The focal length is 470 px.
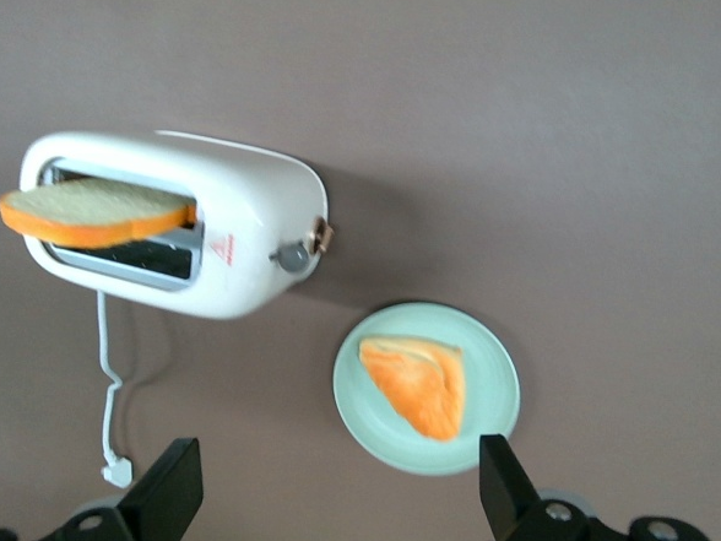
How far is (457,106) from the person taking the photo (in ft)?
1.485

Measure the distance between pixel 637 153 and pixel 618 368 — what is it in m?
0.215

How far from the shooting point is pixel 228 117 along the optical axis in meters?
0.505

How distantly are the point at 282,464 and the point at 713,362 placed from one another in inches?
19.41

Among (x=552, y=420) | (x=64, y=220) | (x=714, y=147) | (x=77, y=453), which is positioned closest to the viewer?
(x=64, y=220)

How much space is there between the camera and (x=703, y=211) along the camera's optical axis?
0.426m

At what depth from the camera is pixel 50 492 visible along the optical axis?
27.25 inches

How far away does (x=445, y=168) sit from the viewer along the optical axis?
1.537 ft

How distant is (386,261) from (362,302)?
54mm

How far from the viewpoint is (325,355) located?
546mm

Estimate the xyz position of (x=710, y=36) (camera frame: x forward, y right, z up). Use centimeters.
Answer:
(39.5, 30.2, 20.2)

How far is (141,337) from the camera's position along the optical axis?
59.6cm

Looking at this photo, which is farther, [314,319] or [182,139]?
[314,319]

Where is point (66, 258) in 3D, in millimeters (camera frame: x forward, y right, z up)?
(403, -248, 10)

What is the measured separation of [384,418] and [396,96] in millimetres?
350

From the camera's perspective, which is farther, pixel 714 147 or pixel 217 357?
pixel 217 357

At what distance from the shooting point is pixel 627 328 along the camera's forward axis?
465mm
